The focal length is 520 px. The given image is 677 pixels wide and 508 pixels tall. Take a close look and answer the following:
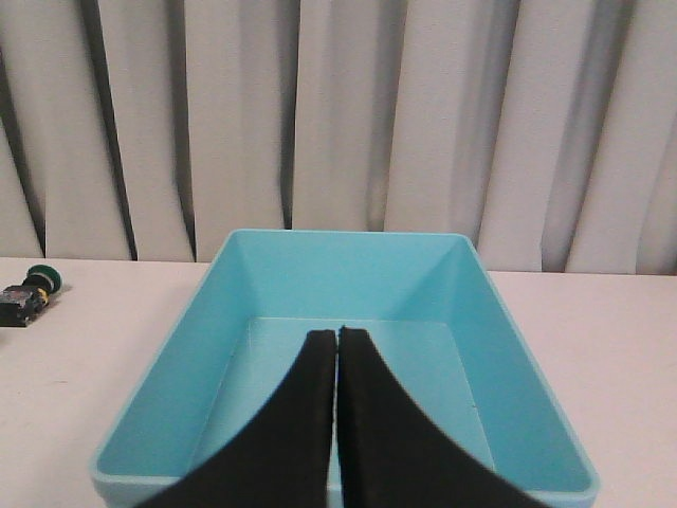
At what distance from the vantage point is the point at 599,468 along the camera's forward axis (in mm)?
389

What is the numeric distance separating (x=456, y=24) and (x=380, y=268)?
265 mm

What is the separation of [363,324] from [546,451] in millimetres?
260

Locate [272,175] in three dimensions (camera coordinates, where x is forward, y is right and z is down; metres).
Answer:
(0.634, -0.076, -0.081)

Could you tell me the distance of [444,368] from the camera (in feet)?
1.591

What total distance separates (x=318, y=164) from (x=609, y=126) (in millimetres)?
331

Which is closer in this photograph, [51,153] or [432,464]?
[432,464]

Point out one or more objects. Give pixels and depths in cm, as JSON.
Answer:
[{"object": "box", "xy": [340, 286], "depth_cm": 54.1}]

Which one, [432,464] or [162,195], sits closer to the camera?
[432,464]

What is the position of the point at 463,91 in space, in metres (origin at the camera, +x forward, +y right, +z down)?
(0.578, 0.142, -0.166)

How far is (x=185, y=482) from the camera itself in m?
0.061

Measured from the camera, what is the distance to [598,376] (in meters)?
0.490

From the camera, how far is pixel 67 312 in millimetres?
575

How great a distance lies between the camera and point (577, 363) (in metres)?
0.508

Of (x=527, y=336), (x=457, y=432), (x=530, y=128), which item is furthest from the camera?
(x=530, y=128)

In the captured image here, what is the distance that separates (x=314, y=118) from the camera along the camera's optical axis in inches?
23.20

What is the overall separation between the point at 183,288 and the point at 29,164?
258mm

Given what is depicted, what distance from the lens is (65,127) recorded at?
0.612m
